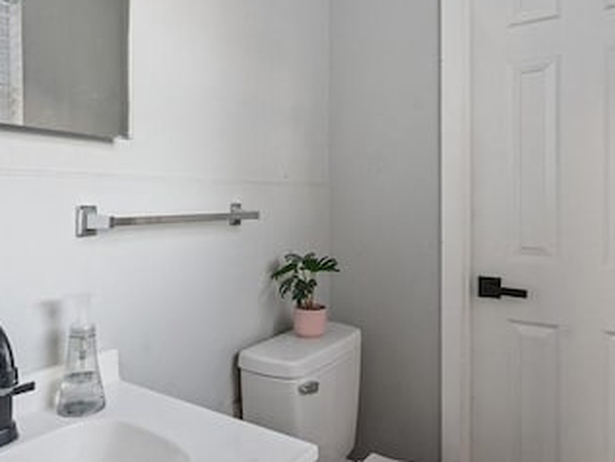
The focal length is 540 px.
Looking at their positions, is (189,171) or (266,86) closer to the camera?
(189,171)

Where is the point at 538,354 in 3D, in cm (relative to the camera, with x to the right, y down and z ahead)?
(62, 33, 152)

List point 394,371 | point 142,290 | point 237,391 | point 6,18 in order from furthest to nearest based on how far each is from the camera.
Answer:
point 394,371, point 237,391, point 142,290, point 6,18

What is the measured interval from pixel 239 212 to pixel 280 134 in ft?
1.06

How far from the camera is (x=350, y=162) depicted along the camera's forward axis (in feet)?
5.80

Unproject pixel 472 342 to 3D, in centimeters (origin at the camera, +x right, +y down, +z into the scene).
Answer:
(47, 32, 160)

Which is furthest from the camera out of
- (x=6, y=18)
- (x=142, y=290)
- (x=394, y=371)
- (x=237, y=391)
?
(x=394, y=371)

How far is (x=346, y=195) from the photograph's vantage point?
69.9 inches

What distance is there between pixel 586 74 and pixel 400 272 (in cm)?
74

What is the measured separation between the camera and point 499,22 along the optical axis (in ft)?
4.93

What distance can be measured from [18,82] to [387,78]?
1.13m

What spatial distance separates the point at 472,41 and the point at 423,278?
70cm

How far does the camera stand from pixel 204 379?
1286 millimetres

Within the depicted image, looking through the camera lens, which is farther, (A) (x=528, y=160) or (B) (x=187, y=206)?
(A) (x=528, y=160)

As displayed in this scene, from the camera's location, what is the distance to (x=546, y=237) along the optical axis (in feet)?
4.90

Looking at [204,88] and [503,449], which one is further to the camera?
[503,449]

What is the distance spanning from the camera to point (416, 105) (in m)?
1.64

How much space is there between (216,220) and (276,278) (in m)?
0.32

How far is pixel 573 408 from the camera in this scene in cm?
148

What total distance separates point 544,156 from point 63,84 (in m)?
1.21

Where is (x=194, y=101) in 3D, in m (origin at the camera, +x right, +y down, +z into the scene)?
(-0.27, -0.31, 1.25)

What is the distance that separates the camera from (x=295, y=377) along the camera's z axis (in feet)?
4.27

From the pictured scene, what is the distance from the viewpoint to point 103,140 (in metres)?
1.02
